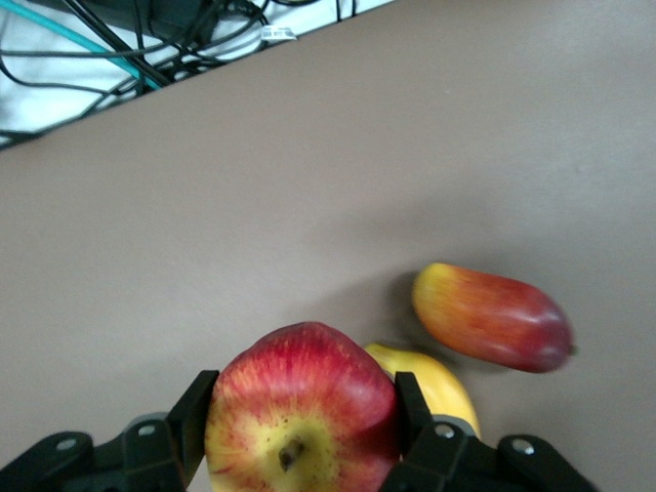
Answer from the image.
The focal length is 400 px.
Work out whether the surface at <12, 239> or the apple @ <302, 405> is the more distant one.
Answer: The surface at <12, 239>.
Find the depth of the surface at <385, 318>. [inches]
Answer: 13.1 in.
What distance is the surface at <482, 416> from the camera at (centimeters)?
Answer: 32.6 cm.
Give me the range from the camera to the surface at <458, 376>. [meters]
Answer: 0.328 m.
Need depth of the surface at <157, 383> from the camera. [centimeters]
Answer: 33.6 cm.
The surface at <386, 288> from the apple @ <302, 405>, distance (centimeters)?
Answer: 21.7 cm.
